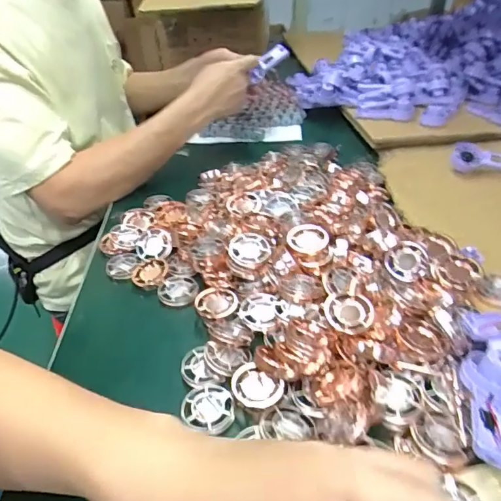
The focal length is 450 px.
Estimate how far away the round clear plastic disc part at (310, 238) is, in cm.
44.5
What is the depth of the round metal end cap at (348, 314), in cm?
36.5
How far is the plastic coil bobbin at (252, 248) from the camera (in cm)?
44.0
